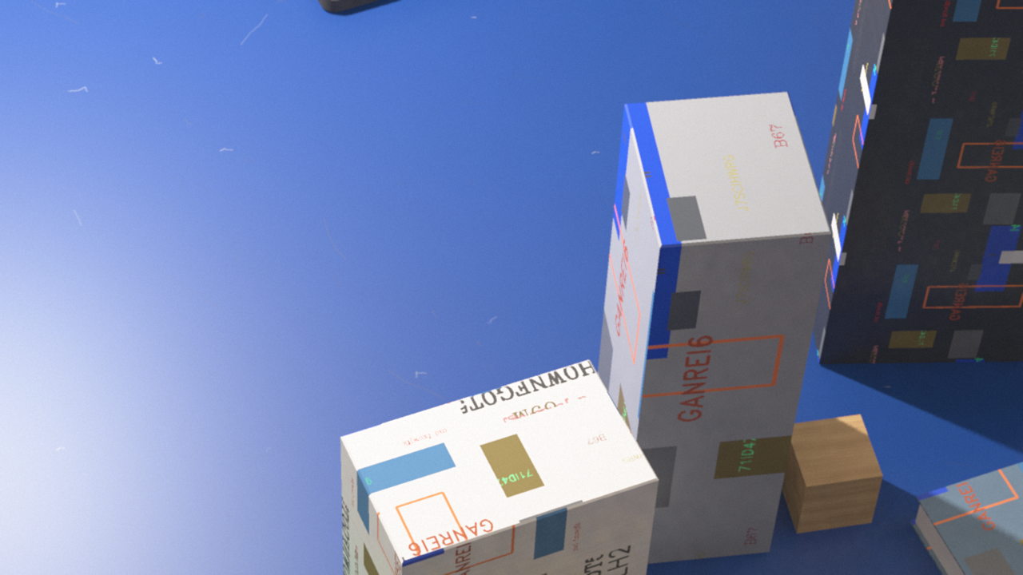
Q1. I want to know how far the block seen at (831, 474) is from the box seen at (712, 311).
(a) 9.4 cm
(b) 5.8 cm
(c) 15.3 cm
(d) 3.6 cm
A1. (c) 15.3 cm

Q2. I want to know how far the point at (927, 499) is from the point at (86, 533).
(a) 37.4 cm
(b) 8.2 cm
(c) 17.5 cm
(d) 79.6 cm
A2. (a) 37.4 cm

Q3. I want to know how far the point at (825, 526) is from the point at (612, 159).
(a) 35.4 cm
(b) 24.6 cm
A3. (b) 24.6 cm

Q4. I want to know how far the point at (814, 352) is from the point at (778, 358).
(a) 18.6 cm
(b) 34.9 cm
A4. (a) 18.6 cm

